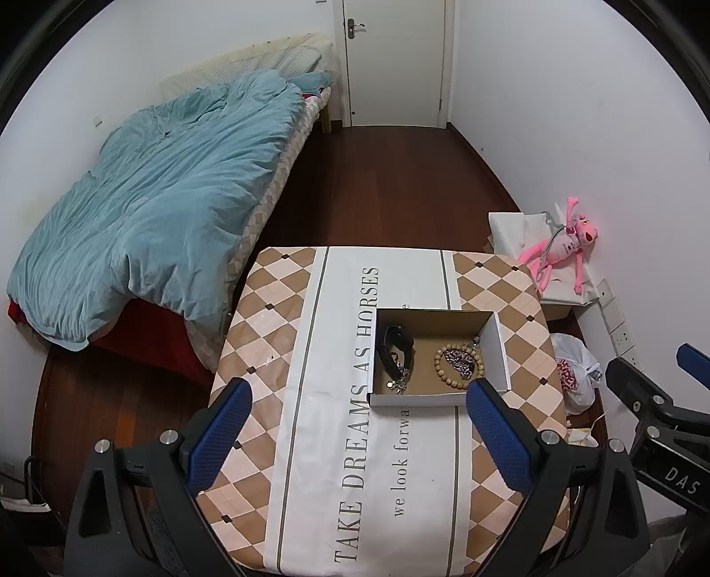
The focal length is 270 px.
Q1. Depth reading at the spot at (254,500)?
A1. around 278 mm

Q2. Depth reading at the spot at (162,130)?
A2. around 1154 mm

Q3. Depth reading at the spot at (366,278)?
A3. around 488 mm

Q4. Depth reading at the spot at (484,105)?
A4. around 1273 mm

